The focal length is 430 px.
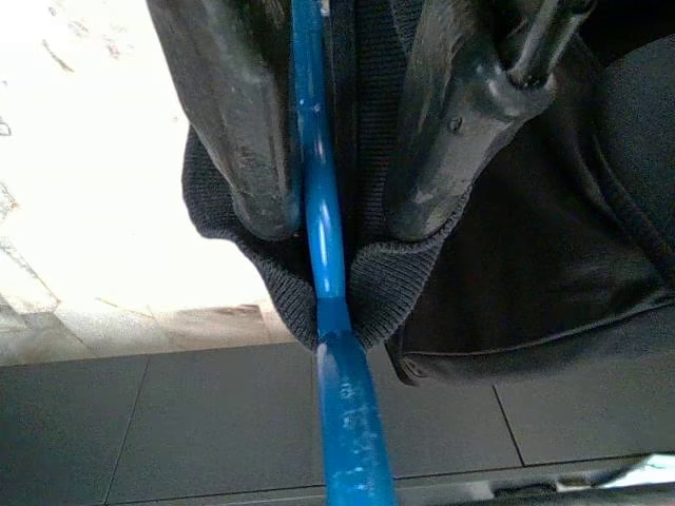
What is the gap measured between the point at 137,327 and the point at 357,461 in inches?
40.44

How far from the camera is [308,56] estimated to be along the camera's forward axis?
0.325ft

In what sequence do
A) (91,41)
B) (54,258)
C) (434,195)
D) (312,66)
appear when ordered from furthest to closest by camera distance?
(54,258)
(91,41)
(312,66)
(434,195)

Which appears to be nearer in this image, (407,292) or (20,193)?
(407,292)

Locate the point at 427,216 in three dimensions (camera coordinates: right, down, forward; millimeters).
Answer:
(16, -6, 79)

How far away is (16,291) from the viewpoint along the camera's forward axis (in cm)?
100.9

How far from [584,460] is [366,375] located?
91.7 cm

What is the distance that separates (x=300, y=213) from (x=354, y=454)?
0.155 ft

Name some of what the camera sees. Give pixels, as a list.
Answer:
- dark garment (506, 265)

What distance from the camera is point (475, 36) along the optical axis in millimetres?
54

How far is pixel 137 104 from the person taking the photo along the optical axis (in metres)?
0.89

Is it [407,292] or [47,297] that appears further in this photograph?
[47,297]

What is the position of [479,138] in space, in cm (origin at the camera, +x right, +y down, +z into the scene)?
(1.9, -1.5, 5.9)

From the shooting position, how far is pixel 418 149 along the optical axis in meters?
0.07

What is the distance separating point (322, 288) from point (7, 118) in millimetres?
1086

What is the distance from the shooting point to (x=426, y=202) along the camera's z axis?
2.94 inches

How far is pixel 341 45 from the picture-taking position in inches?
3.86

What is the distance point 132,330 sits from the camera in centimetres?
98.0
